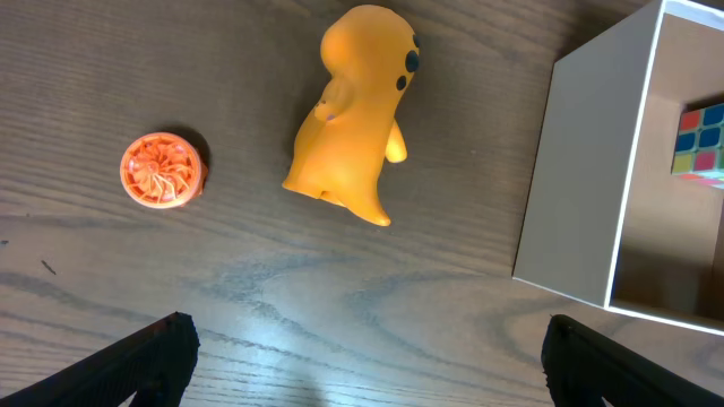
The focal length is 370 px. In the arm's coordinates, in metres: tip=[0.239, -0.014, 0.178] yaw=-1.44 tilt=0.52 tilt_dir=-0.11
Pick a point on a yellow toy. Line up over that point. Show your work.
Yellow toy: pixel (347, 136)
Going straight down, the gripper lands at: (330, 259)
Offset right in the picture ≈ 0.005 m
Offset up in the picture ≈ 0.080 m
Picture right, in the arm's axes = (cos(yaw), sin(yaw)) = (cos(-1.44), sin(-1.44)) = (0.130, -0.991)
Picture up, in the arm's axes = (-sin(yaw), cos(yaw)) = (0.991, 0.130)
Move = offset right × picture right + offset up × picture up = 0.005 × (0.130, -0.991) + 0.080 × (0.991, 0.130) = (0.080, 0.005) m
Goal = tip + move = (0.239, -0.014) + (0.080, 0.005) = (0.319, -0.009) m
Distance to move = √(0.080² + 0.005²) = 0.080 m
Lined up before the move (within 0.02 m)? 0.080 ≥ 0.02, so no
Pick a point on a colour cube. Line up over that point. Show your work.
Colour cube: pixel (697, 165)
Going straight down, the gripper lands at: (330, 259)
Offset right in the picture ≈ 0.294 m
Offset up in the picture ≈ 0.076 m
Picture right, in the arm's axes = (cos(yaw), sin(yaw)) = (cos(-1.44), sin(-1.44)) = (0.130, -0.991)
Picture up, in the arm's axes = (-sin(yaw), cos(yaw)) = (0.991, 0.130)
Move = offset right × picture right + offset up × picture up = 0.294 × (0.130, -0.991) + 0.076 × (0.991, 0.130) = (0.114, -0.281) m
Goal = tip + move = (0.239, -0.014) + (0.114, -0.281) = (0.353, -0.295) m
Distance to move = √(0.114² + (-0.281)²) = 0.303 m
Lined up before the move (within 0.02 m)? 0.303 ≥ 0.02, so no
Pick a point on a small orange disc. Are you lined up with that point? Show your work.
Small orange disc: pixel (164, 171)
Going straight down, the gripper lands at: (330, 259)
Offset right in the picture ≈ -0.114 m
Offset up in the picture ≈ 0.061 m
Picture right, in the arm's axes = (cos(yaw), sin(yaw)) = (cos(-1.44), sin(-1.44)) = (0.130, -0.991)
Picture up, in the arm's axes = (-sin(yaw), cos(yaw)) = (0.991, 0.130)
Move = offset right × picture right + offset up × picture up = -0.114 × (0.130, -0.991) + 0.061 × (0.991, 0.130) = (0.046, 0.121) m
Goal = tip + move = (0.239, -0.014) + (0.046, 0.121) = (0.285, 0.107) m
Distance to move = √(0.046² + 0.121²) = 0.129 m
Lined up (within 0.02 m)? 0.129 ≥ 0.02, so no
